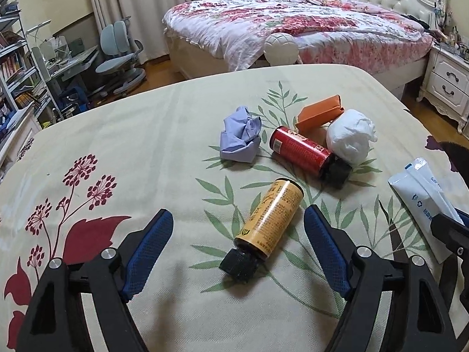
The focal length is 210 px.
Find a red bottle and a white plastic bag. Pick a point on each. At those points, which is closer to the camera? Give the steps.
Red bottle: pixel (292, 146), depth ≈ 15.9 cm
White plastic bag: pixel (349, 135), depth ≈ 13.1 cm
Comparison: 13.1 < 15.9
Closer to the camera: white plastic bag
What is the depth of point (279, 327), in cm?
8.7
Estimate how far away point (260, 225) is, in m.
0.114
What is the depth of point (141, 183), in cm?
17.7
